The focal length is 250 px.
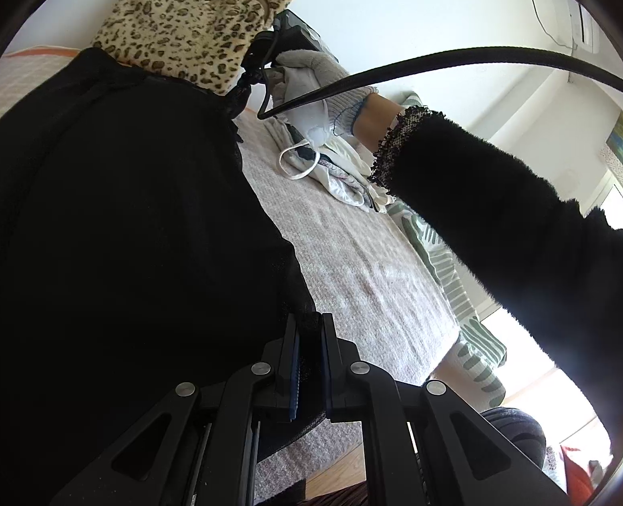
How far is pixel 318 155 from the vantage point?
1.238ft

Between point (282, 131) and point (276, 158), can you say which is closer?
point (276, 158)

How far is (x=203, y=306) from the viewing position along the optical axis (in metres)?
0.12

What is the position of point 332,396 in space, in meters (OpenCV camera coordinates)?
(0.007, 0.043, 0.065)

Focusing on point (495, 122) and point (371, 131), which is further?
point (495, 122)

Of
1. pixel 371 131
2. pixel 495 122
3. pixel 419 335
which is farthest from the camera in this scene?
pixel 495 122

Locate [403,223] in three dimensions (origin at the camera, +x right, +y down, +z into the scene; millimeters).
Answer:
(273, -89, 694)

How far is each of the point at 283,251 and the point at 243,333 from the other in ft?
0.25

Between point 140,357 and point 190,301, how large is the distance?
0.04 m

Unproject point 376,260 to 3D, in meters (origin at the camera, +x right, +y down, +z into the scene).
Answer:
(0.099, 0.011, 0.367)

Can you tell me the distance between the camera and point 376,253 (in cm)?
39.8

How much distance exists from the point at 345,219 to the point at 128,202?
1.072 ft

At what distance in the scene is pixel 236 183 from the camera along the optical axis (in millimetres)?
211

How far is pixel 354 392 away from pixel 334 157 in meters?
0.42

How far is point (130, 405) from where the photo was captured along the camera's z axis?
2.59 inches

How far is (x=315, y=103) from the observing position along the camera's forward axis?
22.5cm

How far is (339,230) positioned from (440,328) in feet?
0.88

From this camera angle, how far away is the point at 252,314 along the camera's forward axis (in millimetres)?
137

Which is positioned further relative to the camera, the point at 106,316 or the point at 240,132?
the point at 240,132

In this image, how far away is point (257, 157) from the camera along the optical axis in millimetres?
331

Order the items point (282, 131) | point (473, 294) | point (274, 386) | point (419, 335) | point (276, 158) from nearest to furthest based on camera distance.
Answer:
point (274, 386) → point (419, 335) → point (276, 158) → point (282, 131) → point (473, 294)

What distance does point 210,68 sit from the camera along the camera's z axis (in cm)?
37.8

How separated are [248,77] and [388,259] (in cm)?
39.3
